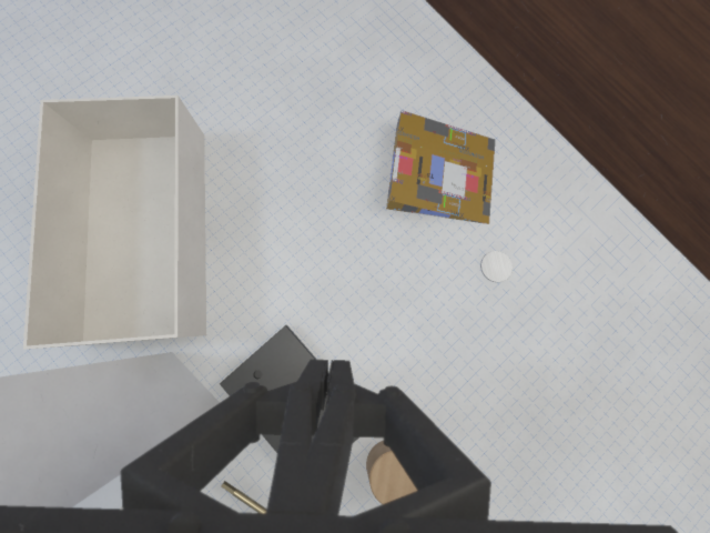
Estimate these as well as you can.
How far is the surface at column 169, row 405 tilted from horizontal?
90 degrees.

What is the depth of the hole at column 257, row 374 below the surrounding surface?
0.4 cm.

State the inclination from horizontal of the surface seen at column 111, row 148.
0 degrees.

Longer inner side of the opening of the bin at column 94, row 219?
15.9 cm.

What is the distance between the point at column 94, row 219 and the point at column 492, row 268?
31.2 cm.

